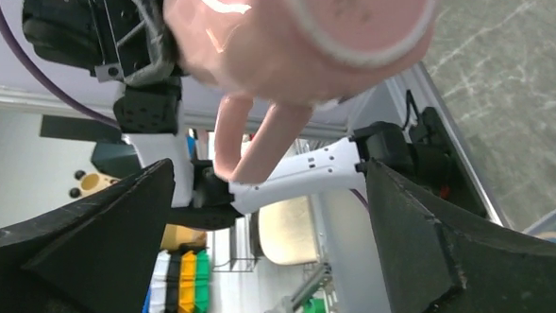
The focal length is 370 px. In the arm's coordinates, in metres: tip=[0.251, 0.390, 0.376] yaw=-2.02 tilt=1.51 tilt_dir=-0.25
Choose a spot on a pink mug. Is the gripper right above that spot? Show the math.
Pink mug: at (300, 1)
Going straight down, the gripper lands at: (268, 165)
Error right in the image ≈ 0.076 m
Error up in the image ≈ 0.013 m
Image right, in the arm's axes = (cos(yaw), sin(yaw)) = (cos(-2.02), sin(-2.02)) = (-0.434, -0.901)
Image up, in the arm's axes = (-sin(yaw), cos(yaw)) = (0.901, -0.434)
Move = error right × image right + error up × image up = 0.076 × (-0.434, -0.901) + 0.013 × (0.901, -0.434) = (-0.021, -0.074) m
New position = tip + move = (0.251, 0.390) + (-0.021, -0.074) = (0.230, 0.316) m
Distance to move = √((-0.021)² + (-0.074)²) = 0.077 m
Lined up (within 0.02 m)? 0.077 ≥ 0.02, so no
